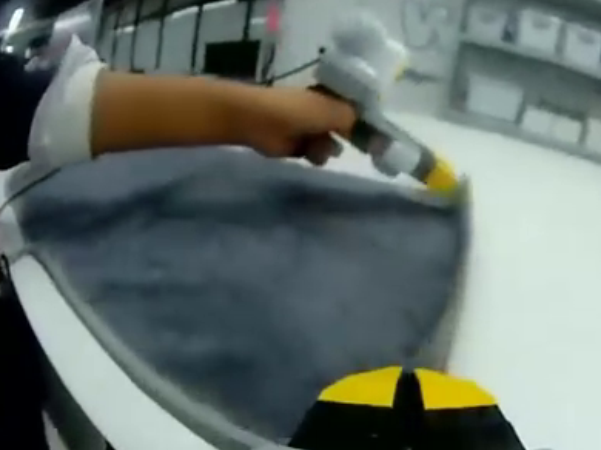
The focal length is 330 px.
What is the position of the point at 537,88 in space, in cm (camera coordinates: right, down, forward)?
(180.6, -112.9, 193.7)

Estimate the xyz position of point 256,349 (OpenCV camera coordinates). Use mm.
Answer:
(-25, 63, 160)

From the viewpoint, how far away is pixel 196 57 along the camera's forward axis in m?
4.055

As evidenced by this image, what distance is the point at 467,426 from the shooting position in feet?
0.212

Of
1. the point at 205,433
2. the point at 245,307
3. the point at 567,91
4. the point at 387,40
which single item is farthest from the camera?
the point at 567,91

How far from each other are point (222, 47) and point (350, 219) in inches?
145.20

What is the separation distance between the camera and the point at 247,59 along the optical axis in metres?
3.000

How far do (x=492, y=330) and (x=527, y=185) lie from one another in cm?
39.4

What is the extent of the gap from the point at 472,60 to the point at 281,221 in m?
2.660

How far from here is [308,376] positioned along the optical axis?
14.4 cm

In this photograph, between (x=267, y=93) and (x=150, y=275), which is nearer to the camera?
(x=150, y=275)

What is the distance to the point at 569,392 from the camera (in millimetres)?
115

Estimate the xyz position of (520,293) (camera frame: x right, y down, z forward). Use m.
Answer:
(0.159, 0.053, 0.199)

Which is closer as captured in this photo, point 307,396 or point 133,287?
point 307,396

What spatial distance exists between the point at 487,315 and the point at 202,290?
0.185 metres

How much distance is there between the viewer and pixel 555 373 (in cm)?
12.9

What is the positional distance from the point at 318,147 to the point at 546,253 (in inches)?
9.72

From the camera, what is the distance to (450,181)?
10.93 inches

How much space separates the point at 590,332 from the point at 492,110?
2.325m

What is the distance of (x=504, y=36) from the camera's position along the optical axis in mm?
1652

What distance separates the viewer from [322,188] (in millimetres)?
349

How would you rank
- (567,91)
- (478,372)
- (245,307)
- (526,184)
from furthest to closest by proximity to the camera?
1. (567,91)
2. (526,184)
3. (245,307)
4. (478,372)

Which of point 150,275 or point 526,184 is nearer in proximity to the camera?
point 150,275
